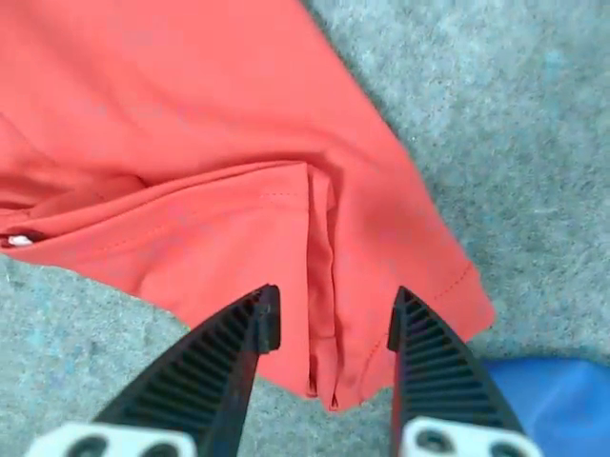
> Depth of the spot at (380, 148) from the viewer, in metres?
0.182 m
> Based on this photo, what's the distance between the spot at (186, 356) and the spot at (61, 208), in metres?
0.117 m
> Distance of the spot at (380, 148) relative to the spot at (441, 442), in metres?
0.130 m
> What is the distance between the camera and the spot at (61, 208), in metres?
0.178 m
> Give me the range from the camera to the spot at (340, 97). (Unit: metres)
0.175 m
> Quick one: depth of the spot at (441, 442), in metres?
0.073 m
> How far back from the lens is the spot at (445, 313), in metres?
0.202 m
